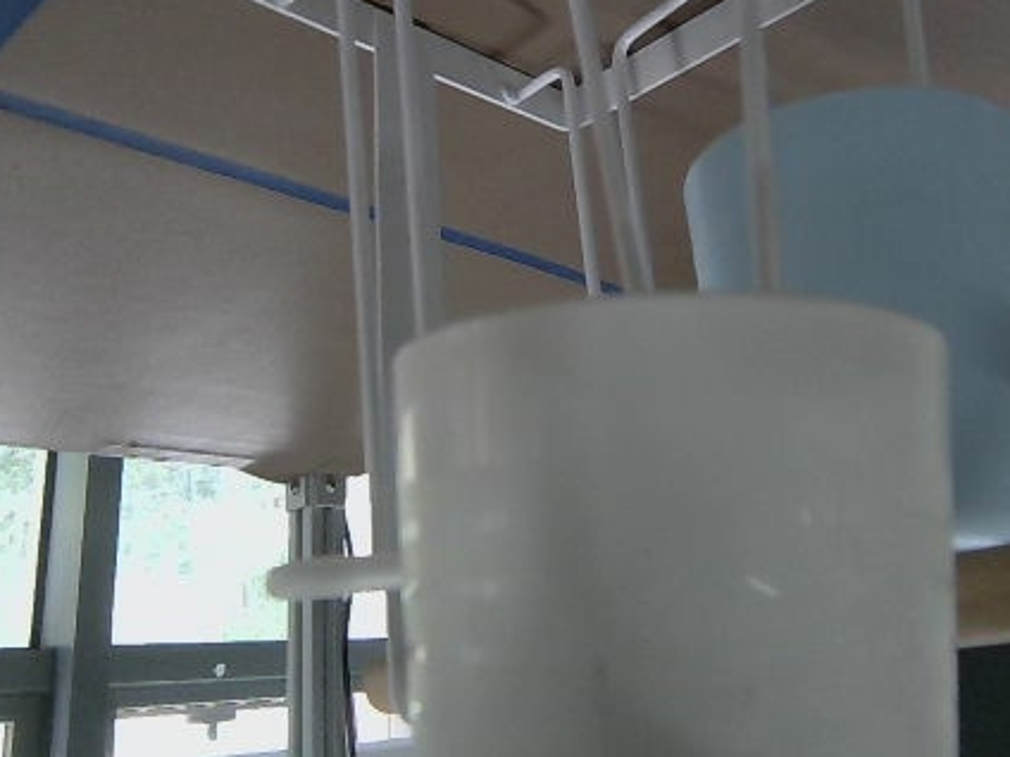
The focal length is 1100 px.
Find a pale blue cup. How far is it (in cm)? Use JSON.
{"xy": [903, 184], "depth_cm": 20.0}
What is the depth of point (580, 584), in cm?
10.5
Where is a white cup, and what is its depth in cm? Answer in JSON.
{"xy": [677, 501], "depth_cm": 10.4}
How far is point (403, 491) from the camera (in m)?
0.13
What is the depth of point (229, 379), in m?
0.59
